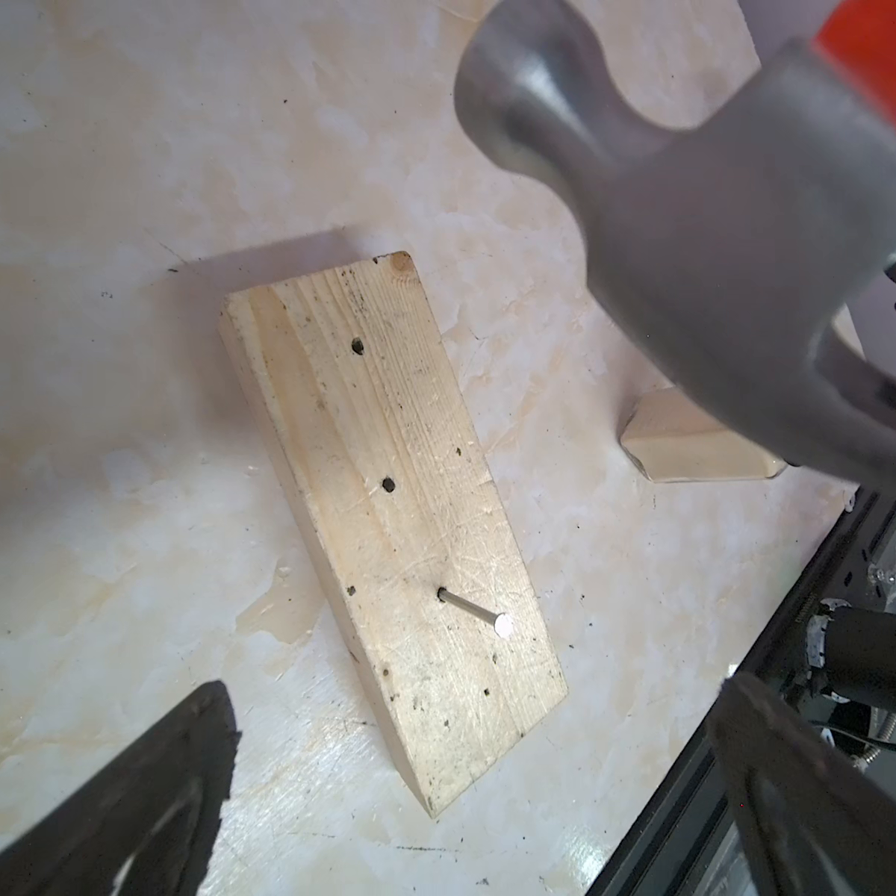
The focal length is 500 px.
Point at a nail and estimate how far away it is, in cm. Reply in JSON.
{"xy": [501, 623], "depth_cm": 20.6}
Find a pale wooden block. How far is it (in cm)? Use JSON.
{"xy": [332, 337], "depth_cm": 19.4}
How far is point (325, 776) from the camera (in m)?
0.211
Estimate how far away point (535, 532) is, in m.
0.279
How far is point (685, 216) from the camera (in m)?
0.067
